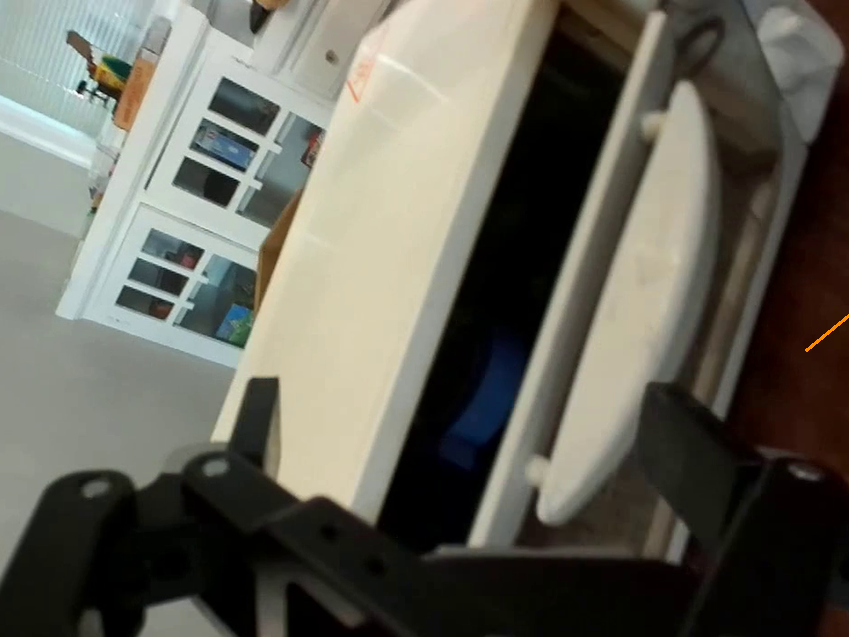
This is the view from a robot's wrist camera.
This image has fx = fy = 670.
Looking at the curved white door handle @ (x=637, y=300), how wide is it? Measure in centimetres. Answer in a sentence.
Side to side, the width of the curved white door handle @ (x=637, y=300) is about 2.8 cm.
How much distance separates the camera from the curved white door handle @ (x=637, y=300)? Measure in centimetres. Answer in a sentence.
The scene depth at the curved white door handle @ (x=637, y=300) is 18.8 cm.
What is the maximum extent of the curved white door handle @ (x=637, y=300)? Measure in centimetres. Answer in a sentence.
The true length of the curved white door handle @ (x=637, y=300), not its pixel size, is 12.1 cm.
